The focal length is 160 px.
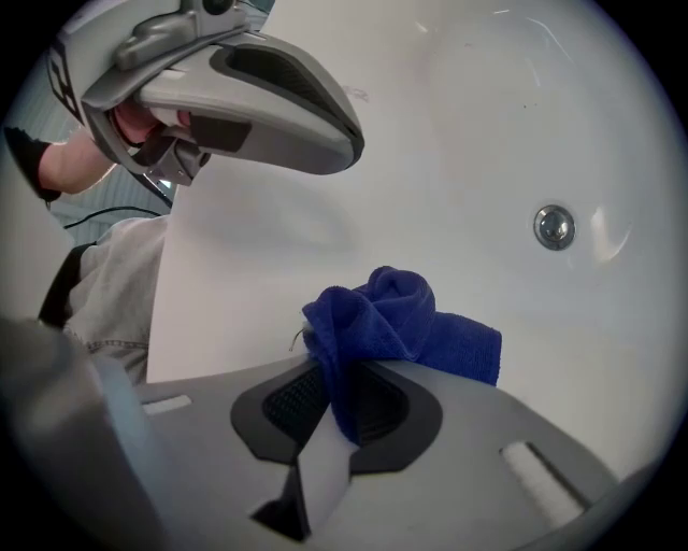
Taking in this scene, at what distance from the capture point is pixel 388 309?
0.356 ft

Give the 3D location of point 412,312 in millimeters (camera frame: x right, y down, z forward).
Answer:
(48, 27, 107)

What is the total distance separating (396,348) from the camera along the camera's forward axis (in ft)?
0.307

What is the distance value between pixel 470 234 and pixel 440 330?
236mm

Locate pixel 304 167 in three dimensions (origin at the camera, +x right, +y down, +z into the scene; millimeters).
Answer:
(-19, -53, 71)

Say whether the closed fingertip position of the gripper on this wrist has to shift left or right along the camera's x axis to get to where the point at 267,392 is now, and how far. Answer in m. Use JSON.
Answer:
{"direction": "left", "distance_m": 0.025}

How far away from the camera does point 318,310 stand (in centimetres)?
10.5

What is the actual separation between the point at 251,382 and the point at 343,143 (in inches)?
4.56

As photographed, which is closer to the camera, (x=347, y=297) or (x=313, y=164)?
(x=313, y=164)

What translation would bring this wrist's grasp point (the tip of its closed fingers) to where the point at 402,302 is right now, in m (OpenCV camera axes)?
(0.049, -0.032, 0.004)

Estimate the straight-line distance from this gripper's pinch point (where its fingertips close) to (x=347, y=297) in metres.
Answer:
0.038

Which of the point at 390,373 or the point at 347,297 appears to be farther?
the point at 347,297

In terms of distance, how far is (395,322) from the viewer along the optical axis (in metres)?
0.105

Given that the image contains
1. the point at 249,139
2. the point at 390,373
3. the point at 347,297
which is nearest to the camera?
the point at 249,139

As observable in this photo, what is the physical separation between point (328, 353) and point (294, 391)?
32 mm

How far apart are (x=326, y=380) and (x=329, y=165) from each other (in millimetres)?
121

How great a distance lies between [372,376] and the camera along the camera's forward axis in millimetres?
78

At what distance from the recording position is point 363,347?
0.308ft

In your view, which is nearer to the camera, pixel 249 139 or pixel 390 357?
pixel 249 139

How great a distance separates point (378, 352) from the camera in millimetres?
93

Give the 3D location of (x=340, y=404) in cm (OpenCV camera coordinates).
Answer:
(-0.2, 8.2, 8.6)

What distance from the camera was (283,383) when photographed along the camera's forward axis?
0.210ft

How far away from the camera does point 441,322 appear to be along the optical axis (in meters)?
0.105

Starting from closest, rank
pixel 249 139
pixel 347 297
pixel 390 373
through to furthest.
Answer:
1. pixel 249 139
2. pixel 390 373
3. pixel 347 297
